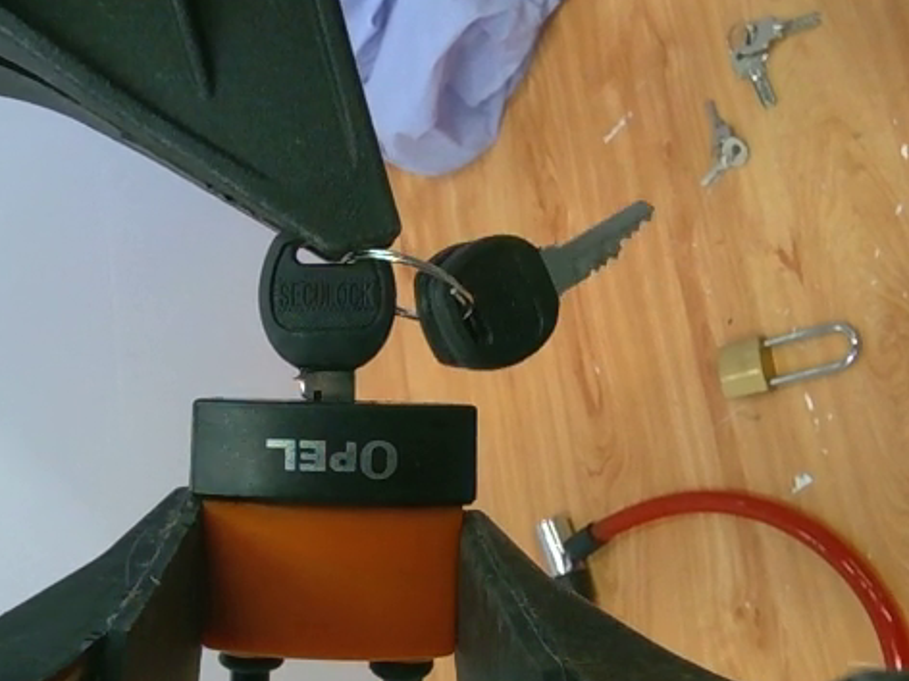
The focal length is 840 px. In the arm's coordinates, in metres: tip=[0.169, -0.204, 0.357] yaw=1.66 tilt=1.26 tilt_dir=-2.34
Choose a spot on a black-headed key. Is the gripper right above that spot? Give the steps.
Black-headed key: pixel (484, 337)
Where the gripper would land: right of the image
Gap right in the image ≈ 0.008 m (measured parallel to the ground, though from here the point appears left of the landing spot)
Gap up in the image ≈ 0.032 m
Image right, in the arm's axes = (cos(yaw), sin(yaw)) = (cos(1.66), sin(1.66)) = (-0.089, 0.996)
Image up, in the arm's axes = (-sin(yaw), cos(yaw)) = (-0.996, -0.089)
Move = gap right × image right + gap up × image up = 0.008 × (-0.089, 0.996) + 0.032 × (-0.996, -0.089) = (-0.033, 0.005) m
Target = tip + move = (0.169, -0.204) + (-0.033, 0.005) = (0.136, -0.199) m
Distance to move = √((-0.033)² + 0.005²) = 0.033 m
Lined up (within 0.02 m)? 0.033 ≥ 0.02, so no
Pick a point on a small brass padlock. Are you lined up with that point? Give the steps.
Small brass padlock: pixel (752, 376)
Where the gripper would land: right of the image
Gap right in the image ≈ -0.170 m
Gap up in the image ≈ 0.024 m
Image right, in the arm's axes = (cos(yaw), sin(yaw)) = (cos(1.66), sin(1.66)) = (-0.089, 0.996)
Image up, in the arm's axes = (-sin(yaw), cos(yaw)) = (-0.996, -0.089)
Move = gap right × image right + gap up × image up = -0.170 × (-0.089, 0.996) + 0.024 × (-0.996, -0.089) = (-0.009, -0.171) m
Target = tip + move = (0.169, -0.204) + (-0.009, -0.171) = (0.160, -0.375) m
Distance to move = √((-0.009)² + (-0.171)²) = 0.171 m
Lined up (within 0.02 m)? 0.171 ≥ 0.02, so no
